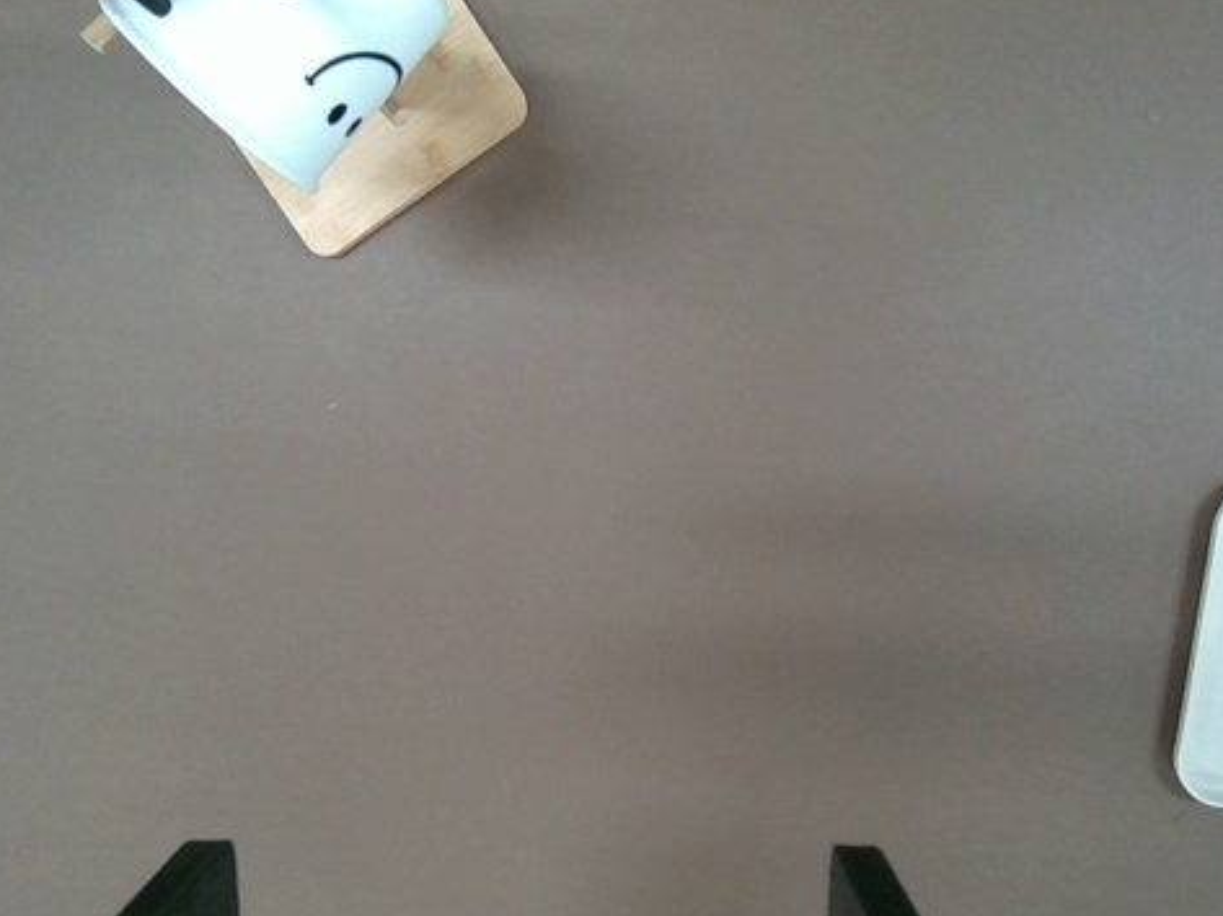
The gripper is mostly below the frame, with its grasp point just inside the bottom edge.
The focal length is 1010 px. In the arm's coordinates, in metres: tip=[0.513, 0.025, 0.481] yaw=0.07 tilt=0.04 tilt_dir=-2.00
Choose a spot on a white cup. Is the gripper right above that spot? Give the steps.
White cup: pixel (288, 71)
Going straight down, the gripper lands at: (597, 522)
Error right in the picture ≈ -0.096 m
Error up in the picture ≈ 0.193 m
Picture right, in the arm's axes = (cos(yaw), sin(yaw)) = (cos(0.07), sin(0.07)) = (0.998, 0.070)
Picture up, in the arm's axes = (-sin(yaw), cos(yaw)) = (-0.070, 0.998)
Move = error right × picture right + error up × picture up = -0.096 × (0.998, 0.070) + 0.193 × (-0.070, 0.998) = (-0.109, 0.186) m
New position = tip + move = (0.513, 0.025) + (-0.109, 0.186) = (0.404, 0.211) m
Length of the move = √((-0.109)² + 0.186²) = 0.216 m
Lined up (within 0.02 m)? 0.216 ≥ 0.02, so no
